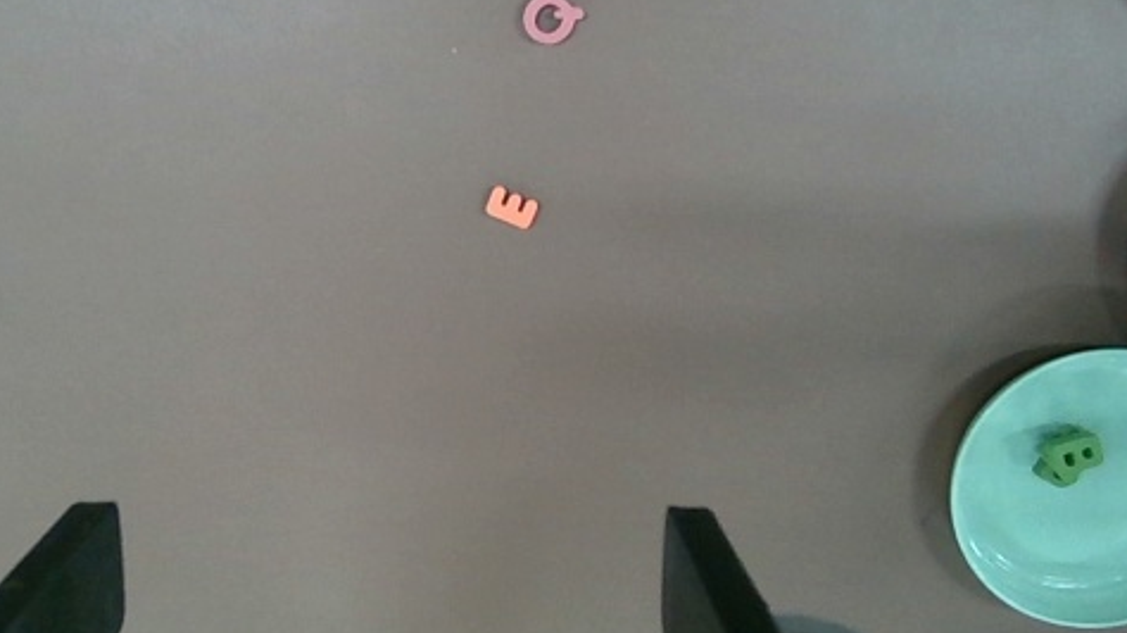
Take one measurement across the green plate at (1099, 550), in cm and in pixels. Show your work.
True size ≈ 19.0 cm
Edges: (1077, 355), (1077, 624)
Size in the image = 624 - 355 = 269 px
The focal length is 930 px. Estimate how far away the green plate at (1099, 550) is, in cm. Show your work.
Distance = focal length * true size / size in the image = 930 * 19.0 / 269 = 65.7 cm
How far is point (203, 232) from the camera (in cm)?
63.7
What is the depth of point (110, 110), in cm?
62.7
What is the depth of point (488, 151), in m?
0.62
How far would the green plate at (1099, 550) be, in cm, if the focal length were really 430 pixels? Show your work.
Distance = focal length * true size / size in the image = 430 * 19.0 / 269 = 30.4 cm
